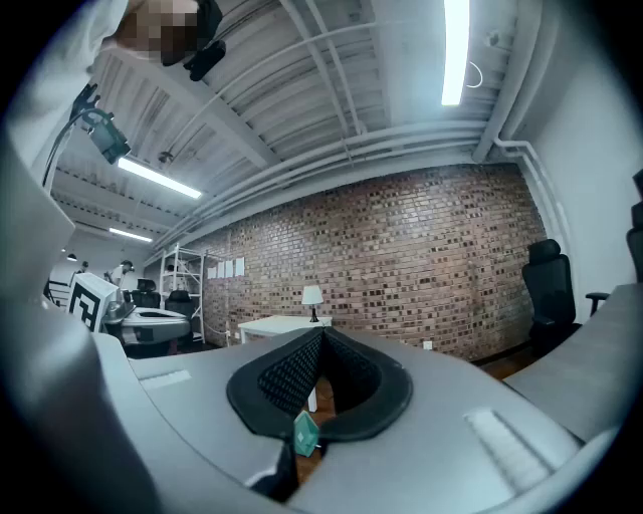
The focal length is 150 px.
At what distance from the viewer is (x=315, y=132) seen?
1626mm

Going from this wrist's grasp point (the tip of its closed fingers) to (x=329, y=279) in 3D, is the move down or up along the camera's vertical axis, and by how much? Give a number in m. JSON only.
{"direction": "down", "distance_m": 0.227}

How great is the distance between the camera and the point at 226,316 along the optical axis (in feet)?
7.287

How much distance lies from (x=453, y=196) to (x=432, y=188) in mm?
266

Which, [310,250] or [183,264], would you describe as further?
[183,264]

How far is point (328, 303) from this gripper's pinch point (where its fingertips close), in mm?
1651

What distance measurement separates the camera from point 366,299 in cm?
154.5

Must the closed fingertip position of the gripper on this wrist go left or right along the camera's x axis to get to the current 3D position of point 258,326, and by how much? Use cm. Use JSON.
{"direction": "left", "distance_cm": 63.6}

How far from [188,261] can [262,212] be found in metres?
2.523

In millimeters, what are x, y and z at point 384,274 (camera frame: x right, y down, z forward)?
(622, 203, 1528)

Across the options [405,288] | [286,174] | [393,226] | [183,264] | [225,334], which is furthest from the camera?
[183,264]

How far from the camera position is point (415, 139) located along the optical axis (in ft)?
4.181

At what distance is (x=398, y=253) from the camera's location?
1.513 m

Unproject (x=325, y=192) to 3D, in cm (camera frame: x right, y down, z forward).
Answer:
(0.1, -85.5, 196.7)

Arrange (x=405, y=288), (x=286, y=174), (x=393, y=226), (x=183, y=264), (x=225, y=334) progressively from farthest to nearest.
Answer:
(x=183, y=264) > (x=225, y=334) > (x=286, y=174) > (x=393, y=226) > (x=405, y=288)

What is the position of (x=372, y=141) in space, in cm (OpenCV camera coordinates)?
(58.3, -141.5, 157.5)

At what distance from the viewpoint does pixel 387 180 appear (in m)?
1.697

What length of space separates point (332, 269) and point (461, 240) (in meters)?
1.474

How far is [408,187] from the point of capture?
1589 mm

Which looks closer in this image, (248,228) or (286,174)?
(286,174)

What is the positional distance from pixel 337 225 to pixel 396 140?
1197mm

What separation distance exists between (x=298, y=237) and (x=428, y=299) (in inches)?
65.84

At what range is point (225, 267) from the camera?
7.913ft

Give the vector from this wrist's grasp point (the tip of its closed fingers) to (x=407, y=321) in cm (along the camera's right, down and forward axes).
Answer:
(84.0, 62.0, 125.0)

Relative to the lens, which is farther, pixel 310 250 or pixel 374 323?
pixel 310 250

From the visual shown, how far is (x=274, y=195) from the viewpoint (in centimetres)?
227.3

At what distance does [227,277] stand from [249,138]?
2158mm
